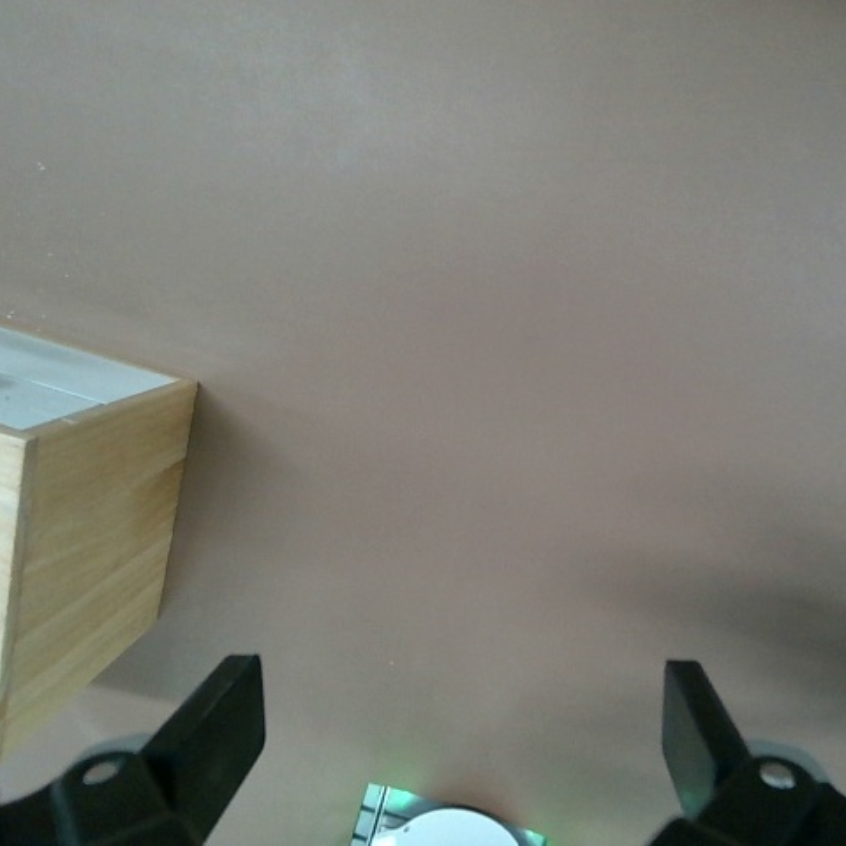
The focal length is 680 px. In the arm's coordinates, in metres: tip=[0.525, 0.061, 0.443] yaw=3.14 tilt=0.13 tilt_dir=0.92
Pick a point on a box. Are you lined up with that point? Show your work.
Box: at (66, 450)
Where the gripper would land: (536, 386)
Gap right in the image ≈ -0.310 m
Gap up in the image ≈ -0.015 m
Image right, in the arm's axes = (cos(yaw), sin(yaw)) = (cos(3.14), sin(3.14)) = (-1.000, 0.002)
Image up, in the arm's axes = (-sin(yaw), cos(yaw)) = (-0.002, -1.000)
Move = gap right × image right + gap up × image up = -0.310 × (-1.000, 0.002) + (-0.015) × (-0.002, -1.000) = (0.310, 0.014) m
Target = tip + move = (0.525, 0.061) + (0.310, 0.014) = (0.835, 0.075) m
Length of the move = √(0.310² + 0.014²) = 0.310 m
Lined up (within 0.02 m)? 0.310 ≥ 0.02, so no
